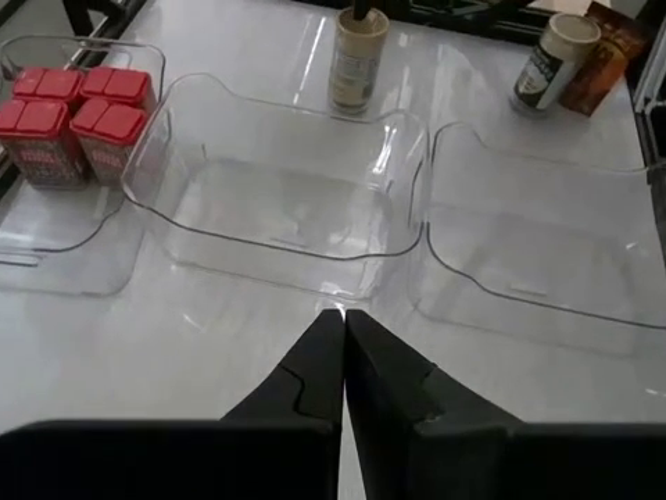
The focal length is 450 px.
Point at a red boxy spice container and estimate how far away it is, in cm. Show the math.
Location: (45, 84)
Opposite edges: (14, 86), (79, 90)
Apparent size = sqrt((79 - 14)^2 + (90 - 86)^2) = 65 px
True size ≈ 6.5 cm
Distance = focal length * true size / apparent size = 450 * 6.5 / 65 = 45.0 cm
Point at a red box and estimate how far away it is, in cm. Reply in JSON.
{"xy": [29, 125], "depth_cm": 42.4}
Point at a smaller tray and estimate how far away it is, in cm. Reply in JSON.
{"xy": [559, 236], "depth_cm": 49.7}
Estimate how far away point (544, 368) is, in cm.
41.9
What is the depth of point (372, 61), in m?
0.513
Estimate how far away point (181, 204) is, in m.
0.493
